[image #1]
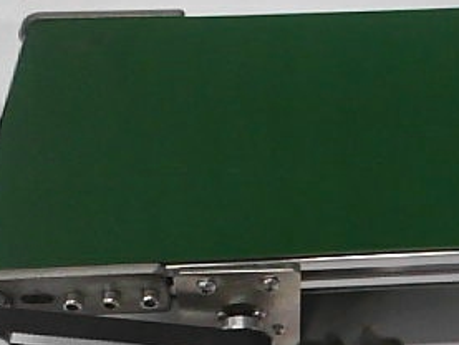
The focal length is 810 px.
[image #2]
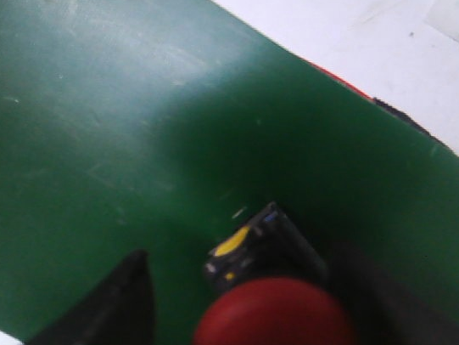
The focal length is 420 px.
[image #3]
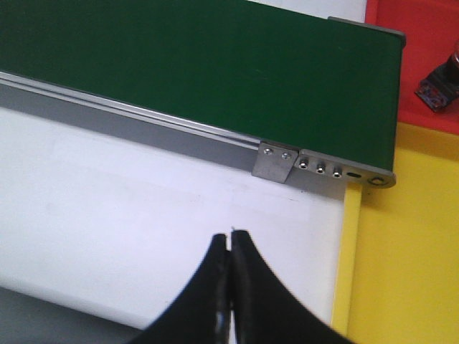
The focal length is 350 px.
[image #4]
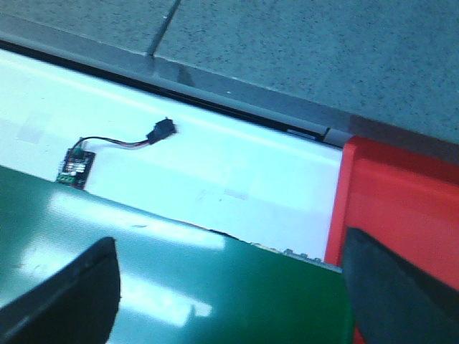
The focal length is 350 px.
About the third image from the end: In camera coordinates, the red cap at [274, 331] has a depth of 0.094 metres.
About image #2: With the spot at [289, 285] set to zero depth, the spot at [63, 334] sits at -0.022 metres.
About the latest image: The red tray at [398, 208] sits 0.435 metres from the camera.
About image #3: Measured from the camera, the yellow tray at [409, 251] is 0.328 metres away.
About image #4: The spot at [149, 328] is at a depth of 0.312 metres.
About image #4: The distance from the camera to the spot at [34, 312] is 0.072 metres.
